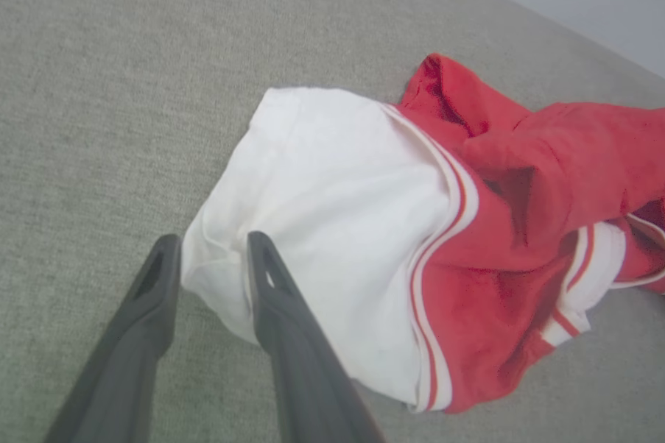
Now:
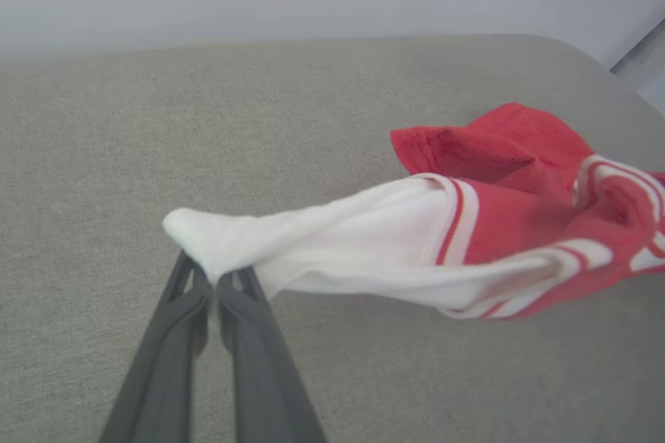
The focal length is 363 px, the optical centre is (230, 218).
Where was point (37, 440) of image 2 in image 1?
[76, 172]
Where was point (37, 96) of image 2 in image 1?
out of view
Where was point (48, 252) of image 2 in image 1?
[155, 9]
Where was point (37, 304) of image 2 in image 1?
[126, 47]
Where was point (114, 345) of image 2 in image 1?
[198, 123]
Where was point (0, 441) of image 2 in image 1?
[34, 154]
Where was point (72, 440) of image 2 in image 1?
[117, 191]
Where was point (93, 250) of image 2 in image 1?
[205, 29]
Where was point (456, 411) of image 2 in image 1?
[548, 375]
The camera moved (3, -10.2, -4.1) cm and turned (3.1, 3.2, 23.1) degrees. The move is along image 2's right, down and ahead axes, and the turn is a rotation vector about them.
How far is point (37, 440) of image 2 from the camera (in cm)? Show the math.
In image 1: (76, 172)
Lens distortion: small
Corrected for the turn = (76, 172) rotated by (-3.1, -3.2, -23.1) degrees = (50, 260)
Disparity in y = 260 - 440 = -180 px
Pixels from centre = 260 - 218 = 42 px
Depth = (focal length · move down - pixels from centre · move ahead) / disparity = (363 · (-10.2) - 42 · (-4.1)) / (-180) = (-3702.6 - (-172.2)) / (-180) = -3530.4 / (-180) = 19.6 cm
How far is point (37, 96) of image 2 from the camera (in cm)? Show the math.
In image 1: out of view, so can't triangulate
Estimated depth ≈ 33.5 cm
